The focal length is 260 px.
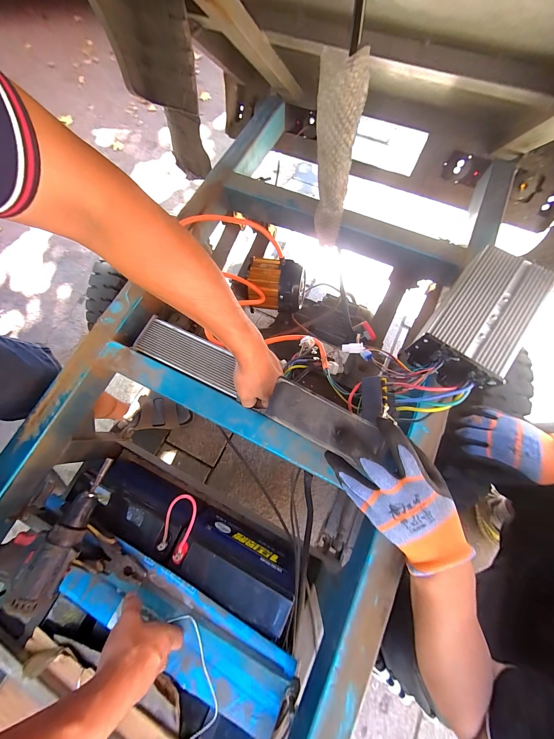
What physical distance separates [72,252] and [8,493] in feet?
3.785

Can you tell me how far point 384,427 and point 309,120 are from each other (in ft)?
3.085

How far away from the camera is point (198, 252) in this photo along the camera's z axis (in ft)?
0.867

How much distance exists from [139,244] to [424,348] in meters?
0.432

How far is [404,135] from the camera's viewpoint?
1.326m

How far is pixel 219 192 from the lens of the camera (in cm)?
59.6

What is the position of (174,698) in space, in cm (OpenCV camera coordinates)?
(-14.6, 46.2, 38.4)

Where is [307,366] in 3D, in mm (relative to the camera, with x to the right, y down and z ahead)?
(59, -9, 517)

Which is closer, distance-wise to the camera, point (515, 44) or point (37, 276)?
point (515, 44)

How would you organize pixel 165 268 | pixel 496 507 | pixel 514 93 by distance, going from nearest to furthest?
pixel 165 268, pixel 514 93, pixel 496 507

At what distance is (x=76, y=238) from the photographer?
0.230 metres

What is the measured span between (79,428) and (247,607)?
0.450 metres

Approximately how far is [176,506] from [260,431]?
27.0cm

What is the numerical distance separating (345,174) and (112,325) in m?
0.479

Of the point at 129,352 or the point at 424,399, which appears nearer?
the point at 424,399

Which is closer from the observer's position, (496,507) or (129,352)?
(129,352)

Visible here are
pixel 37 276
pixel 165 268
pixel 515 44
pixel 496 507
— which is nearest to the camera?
pixel 165 268

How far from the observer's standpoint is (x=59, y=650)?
0.422 metres

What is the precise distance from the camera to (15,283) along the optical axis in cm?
110.2

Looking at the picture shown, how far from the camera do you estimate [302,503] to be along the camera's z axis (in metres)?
0.870

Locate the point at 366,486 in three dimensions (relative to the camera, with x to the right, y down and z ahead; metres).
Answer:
(0.107, 0.139, 0.321)

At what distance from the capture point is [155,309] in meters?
0.525

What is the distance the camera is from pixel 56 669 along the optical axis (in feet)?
1.333
